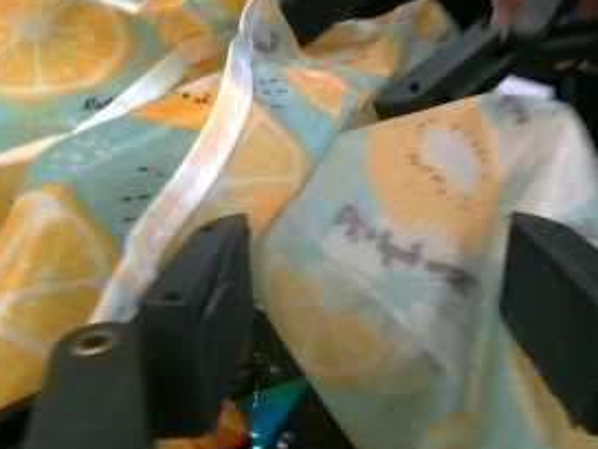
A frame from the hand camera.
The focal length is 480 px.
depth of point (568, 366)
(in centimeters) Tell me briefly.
Close to 6.7cm.
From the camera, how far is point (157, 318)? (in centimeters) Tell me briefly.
Close to 7.1cm.
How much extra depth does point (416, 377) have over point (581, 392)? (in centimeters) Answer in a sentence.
The gap is 2.5cm.
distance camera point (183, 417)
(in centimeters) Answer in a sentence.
It's roughly 7.3cm from the lens.
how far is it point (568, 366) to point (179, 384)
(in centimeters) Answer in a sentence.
The distance is about 5.7cm.
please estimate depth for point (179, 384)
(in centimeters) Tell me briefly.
Around 7.3cm.
